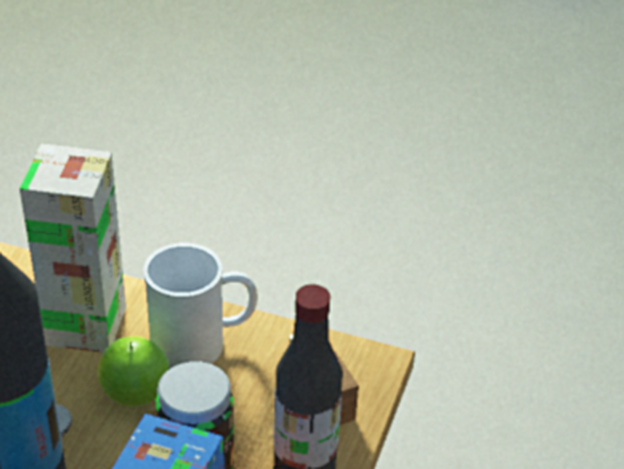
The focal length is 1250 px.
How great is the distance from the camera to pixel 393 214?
268.2cm

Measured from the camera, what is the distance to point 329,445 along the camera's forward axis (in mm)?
1130

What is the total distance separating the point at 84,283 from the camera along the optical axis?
4.043ft

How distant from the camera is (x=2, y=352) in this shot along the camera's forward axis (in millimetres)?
1001

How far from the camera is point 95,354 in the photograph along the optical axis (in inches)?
50.91

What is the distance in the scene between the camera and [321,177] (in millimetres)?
2768

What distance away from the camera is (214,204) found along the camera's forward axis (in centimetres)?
268.3

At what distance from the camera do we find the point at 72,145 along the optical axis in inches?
110.97
